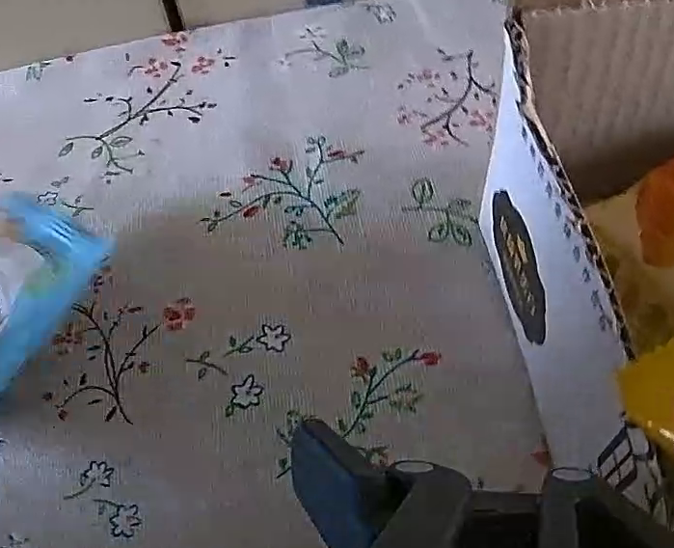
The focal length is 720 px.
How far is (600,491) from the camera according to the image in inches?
3.54

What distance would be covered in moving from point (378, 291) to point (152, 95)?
125mm

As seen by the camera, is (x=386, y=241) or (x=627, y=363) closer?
(x=627, y=363)

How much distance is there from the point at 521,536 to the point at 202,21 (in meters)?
0.252

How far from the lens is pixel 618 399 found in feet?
0.416

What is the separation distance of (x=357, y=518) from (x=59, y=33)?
24.7 centimetres

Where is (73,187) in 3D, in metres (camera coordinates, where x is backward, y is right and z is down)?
(-0.241, -0.093, -0.031)

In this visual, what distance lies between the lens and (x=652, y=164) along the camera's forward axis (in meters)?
0.198

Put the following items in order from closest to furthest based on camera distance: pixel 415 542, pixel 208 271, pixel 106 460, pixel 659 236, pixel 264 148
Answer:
pixel 415 542, pixel 659 236, pixel 106 460, pixel 208 271, pixel 264 148

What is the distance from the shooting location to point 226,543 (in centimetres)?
17.1

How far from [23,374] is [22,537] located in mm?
51

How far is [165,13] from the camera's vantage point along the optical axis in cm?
27.8

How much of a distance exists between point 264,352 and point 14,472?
3.09 inches

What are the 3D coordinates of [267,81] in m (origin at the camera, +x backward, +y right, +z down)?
(-0.264, -0.025, -0.072)

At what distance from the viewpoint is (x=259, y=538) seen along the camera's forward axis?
0.562 ft

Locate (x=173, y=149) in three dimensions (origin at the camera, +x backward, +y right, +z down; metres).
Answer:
(-0.248, -0.057, -0.045)

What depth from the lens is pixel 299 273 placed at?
0.215 meters

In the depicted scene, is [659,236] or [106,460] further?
[106,460]

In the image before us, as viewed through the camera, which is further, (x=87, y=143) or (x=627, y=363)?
(x=87, y=143)

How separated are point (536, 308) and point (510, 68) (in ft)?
0.187

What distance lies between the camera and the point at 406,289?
0.210 m

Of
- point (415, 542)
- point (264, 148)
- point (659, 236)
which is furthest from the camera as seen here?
point (264, 148)

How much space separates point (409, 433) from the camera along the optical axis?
0.610ft
